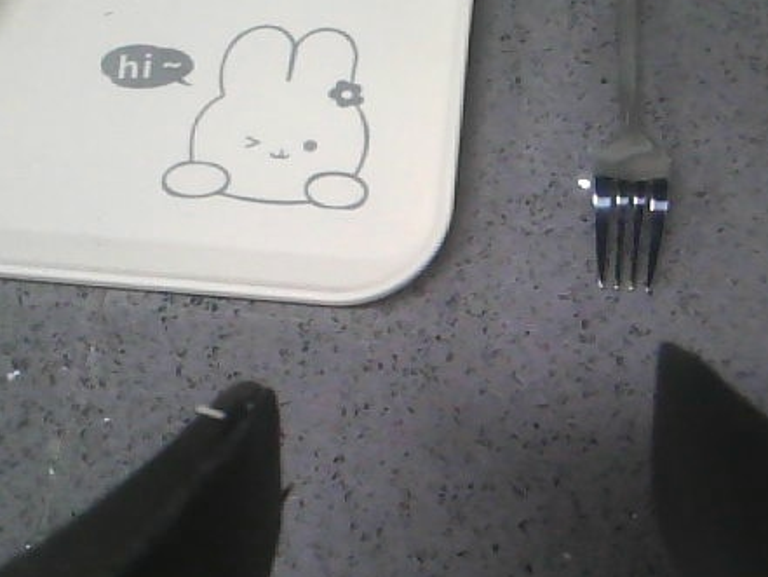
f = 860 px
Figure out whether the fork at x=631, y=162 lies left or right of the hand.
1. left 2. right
2
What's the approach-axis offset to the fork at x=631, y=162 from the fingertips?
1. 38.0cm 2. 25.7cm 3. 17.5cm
3
